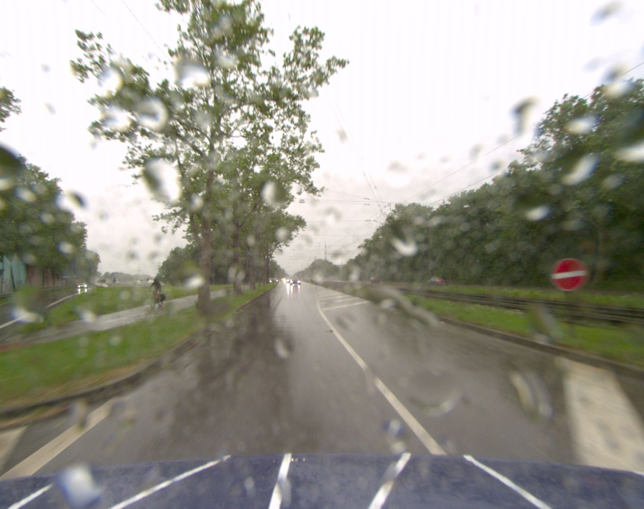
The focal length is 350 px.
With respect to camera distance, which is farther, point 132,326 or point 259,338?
point 132,326

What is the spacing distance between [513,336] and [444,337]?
10.7 ft

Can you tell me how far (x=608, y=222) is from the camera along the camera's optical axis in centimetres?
3369

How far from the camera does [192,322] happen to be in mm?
11597

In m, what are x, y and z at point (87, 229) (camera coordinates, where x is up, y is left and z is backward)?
(5.62, 51.92, -73.09)

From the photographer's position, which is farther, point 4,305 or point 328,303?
point 4,305

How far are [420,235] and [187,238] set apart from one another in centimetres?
5999

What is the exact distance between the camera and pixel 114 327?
1303 cm

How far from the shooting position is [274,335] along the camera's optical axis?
9.78m

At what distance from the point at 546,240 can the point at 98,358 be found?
1883 inches

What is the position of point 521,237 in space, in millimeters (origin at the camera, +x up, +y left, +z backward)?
(1759, -21862, -41713)

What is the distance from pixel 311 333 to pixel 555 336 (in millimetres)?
5528

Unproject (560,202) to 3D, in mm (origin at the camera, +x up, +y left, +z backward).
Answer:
(5625, -26158, -42465)

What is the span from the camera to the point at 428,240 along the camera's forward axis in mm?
74966

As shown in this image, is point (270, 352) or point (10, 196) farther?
point (10, 196)

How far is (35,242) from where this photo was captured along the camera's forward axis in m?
42.4

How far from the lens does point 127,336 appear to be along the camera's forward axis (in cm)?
1001

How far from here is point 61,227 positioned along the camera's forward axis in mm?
57317

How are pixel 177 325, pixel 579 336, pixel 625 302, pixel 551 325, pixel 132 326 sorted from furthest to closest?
pixel 625 302, pixel 132 326, pixel 177 325, pixel 551 325, pixel 579 336

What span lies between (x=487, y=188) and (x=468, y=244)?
31.2 feet

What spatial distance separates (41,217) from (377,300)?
155 ft

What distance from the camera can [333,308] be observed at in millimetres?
16991

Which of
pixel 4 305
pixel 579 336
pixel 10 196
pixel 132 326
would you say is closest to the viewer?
pixel 579 336
